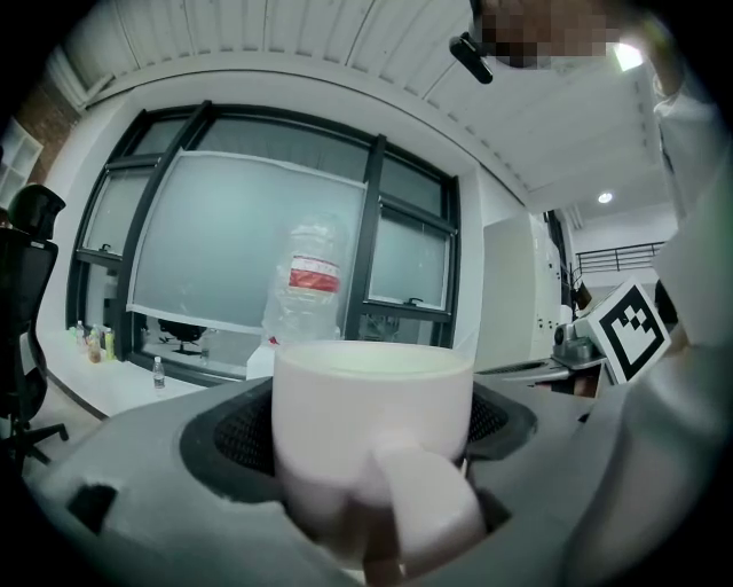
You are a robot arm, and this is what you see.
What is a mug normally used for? A mug is normally used for drinking beverages such as coffee or tea.
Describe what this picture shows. A fisheye view of a room shows a pale mug up close at the gripper, with a large clear water bottle, dark-framed windows, an office chair and a black-and-white marker behind it.
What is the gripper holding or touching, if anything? It appears to be holding a pale mug by or between its jaws.
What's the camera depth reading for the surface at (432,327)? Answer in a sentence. In camera coordinates, the surface at (432,327) has a depth of 61.5 inches.
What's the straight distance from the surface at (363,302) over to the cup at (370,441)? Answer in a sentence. In the real scene, the surface at (363,302) and the cup at (370,441) are separated by 42.7 inches, point to point.
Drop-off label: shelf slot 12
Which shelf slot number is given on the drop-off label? Slot 12
